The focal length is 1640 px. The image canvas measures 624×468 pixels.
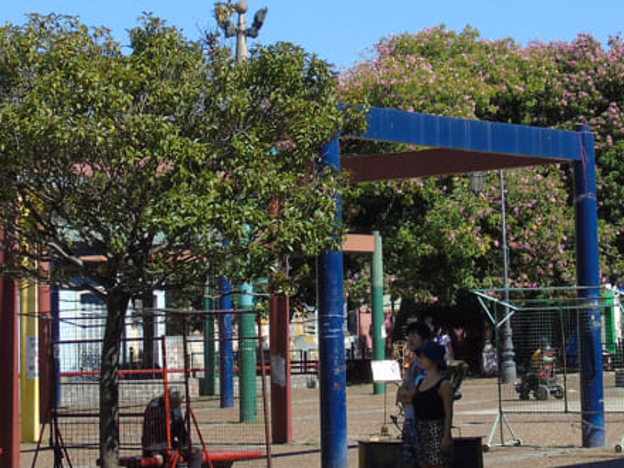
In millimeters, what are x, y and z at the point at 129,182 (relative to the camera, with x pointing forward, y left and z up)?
(15445, 1711, 487)

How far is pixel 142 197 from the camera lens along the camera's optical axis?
15508 millimetres

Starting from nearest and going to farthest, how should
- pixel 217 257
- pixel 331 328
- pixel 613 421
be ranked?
pixel 217 257 → pixel 331 328 → pixel 613 421

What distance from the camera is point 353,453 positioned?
74.2 ft

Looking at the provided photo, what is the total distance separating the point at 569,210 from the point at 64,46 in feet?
113

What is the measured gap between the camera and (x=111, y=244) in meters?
15.8

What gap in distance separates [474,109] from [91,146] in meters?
31.2

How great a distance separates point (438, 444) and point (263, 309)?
6.09 m

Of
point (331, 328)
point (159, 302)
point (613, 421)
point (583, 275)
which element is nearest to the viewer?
point (331, 328)

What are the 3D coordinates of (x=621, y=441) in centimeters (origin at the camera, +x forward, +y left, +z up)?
(2144, -401, -268)

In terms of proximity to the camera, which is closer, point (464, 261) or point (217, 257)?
point (217, 257)

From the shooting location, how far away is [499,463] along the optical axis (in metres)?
19.9

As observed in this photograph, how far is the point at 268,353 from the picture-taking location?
1985 cm

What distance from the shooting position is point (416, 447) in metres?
13.4

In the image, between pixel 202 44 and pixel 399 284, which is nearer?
pixel 202 44

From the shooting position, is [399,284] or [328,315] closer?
[328,315]

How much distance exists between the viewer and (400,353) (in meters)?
41.5

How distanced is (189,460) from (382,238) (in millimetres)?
26536

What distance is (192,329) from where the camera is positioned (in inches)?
947

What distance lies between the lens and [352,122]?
17.0 metres

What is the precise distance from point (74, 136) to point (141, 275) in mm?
1680

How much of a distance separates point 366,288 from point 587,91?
29.7 feet

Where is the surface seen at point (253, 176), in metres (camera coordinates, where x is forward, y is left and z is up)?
(15.32, 0.55, 0.54)
